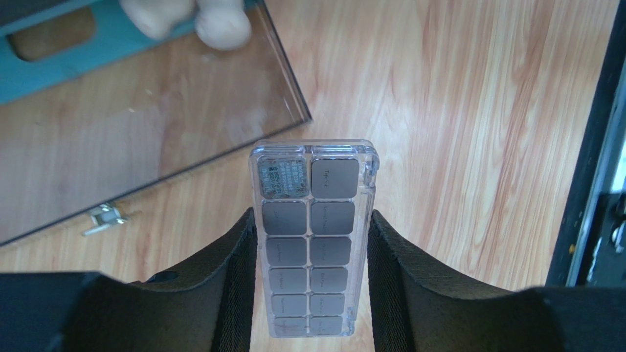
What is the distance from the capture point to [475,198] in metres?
0.285

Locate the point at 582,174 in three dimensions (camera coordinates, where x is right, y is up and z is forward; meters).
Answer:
(0.244, 0.004, 0.289)

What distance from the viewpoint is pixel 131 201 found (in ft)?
0.885

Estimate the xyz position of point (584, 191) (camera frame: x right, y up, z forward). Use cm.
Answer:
(24.7, -1.1, 29.0)

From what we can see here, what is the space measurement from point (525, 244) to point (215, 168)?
289 mm

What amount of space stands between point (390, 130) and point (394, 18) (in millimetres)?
96

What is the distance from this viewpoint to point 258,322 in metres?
0.283

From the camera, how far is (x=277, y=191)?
0.128 m

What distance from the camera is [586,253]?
294mm

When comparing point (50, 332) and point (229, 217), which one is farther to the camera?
point (229, 217)

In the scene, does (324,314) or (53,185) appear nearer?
(324,314)

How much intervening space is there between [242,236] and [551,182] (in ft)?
0.982

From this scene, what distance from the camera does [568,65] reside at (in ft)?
0.921

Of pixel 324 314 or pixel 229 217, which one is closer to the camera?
pixel 324 314

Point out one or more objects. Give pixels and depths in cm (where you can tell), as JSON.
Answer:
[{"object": "open clear drawer", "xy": [146, 146]}, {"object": "grey-brown gridded palette", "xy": [315, 242], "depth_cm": 14.4}]

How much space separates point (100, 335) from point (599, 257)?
39.0 cm

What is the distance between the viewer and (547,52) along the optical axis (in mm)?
279

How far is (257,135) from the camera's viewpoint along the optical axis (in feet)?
0.891
